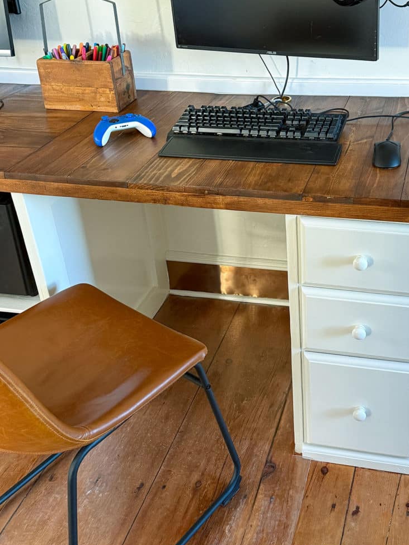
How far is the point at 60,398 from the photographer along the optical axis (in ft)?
4.19

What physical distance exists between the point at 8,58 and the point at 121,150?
76 centimetres

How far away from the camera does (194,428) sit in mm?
1784

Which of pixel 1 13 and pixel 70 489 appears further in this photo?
pixel 1 13

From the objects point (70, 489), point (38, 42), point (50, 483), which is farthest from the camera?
point (38, 42)

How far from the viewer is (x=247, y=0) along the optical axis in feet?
5.05

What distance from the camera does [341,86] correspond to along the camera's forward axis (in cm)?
174

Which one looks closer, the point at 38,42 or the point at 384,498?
the point at 384,498

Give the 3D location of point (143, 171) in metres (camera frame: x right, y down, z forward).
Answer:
(-0.13, -0.22, 1.40)

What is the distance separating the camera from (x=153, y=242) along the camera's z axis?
2.18 meters

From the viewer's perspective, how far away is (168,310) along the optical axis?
226cm

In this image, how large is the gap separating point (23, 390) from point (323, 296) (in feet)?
2.27

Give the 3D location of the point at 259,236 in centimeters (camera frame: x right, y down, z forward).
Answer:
(18, -11, 210)

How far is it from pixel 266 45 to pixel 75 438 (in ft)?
3.39

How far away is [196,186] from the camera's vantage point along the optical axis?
131 cm

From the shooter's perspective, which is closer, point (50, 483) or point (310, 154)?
point (310, 154)

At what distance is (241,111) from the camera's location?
157 centimetres

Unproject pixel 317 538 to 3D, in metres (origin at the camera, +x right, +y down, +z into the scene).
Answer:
(0.25, 0.60, 1.46)

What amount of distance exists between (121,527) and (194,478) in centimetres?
22

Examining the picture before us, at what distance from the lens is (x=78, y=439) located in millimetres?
1073

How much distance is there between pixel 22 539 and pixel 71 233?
764 millimetres

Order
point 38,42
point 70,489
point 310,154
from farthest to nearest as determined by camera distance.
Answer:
point 38,42, point 310,154, point 70,489

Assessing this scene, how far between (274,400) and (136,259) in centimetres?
63
